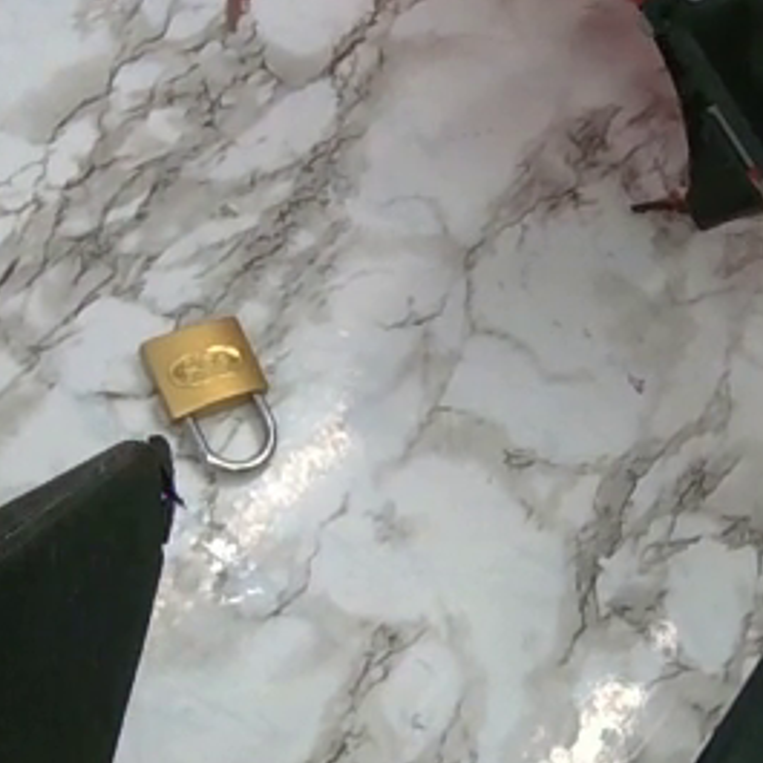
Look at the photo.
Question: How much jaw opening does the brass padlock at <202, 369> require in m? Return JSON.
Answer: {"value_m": 0.036}

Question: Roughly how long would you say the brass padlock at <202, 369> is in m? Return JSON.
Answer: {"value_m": 0.056}

